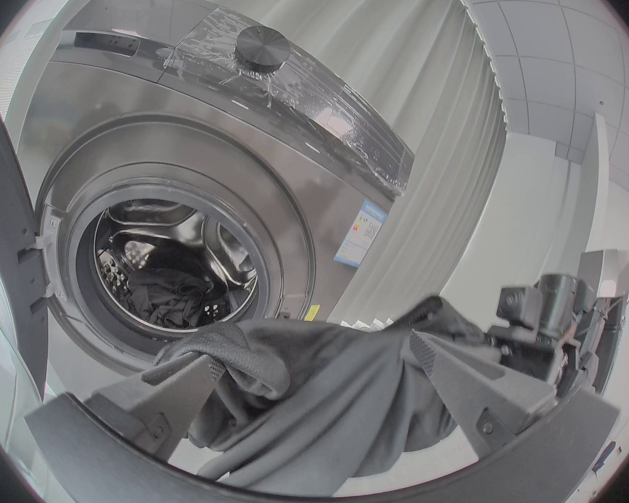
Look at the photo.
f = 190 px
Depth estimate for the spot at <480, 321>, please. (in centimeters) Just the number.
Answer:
164.3
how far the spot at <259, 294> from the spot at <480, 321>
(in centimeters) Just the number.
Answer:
255.4
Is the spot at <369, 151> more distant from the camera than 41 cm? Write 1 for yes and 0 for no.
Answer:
0
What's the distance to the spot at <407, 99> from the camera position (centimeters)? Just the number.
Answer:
67.5
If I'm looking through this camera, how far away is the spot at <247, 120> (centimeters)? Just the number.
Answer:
16.5
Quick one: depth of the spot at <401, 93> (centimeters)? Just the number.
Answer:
62.7
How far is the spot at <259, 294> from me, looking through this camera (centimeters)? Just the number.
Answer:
28.0
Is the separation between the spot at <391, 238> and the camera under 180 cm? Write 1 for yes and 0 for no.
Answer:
1
